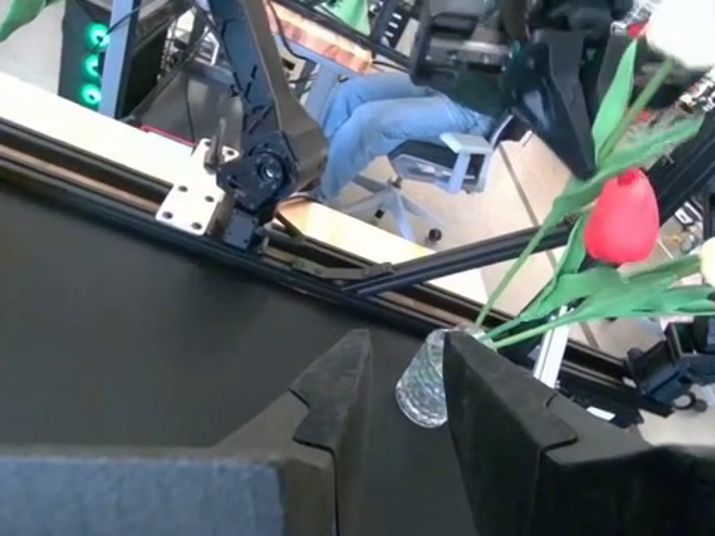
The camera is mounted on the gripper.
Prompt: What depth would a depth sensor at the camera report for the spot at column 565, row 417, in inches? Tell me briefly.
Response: Close to 2.6 in.

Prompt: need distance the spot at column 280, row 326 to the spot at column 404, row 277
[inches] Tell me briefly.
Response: 5.7 in or so.

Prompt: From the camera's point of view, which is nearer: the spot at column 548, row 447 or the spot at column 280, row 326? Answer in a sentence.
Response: That's the spot at column 548, row 447.

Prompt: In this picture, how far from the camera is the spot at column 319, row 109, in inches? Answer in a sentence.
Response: Its depth is about 62.2 in.

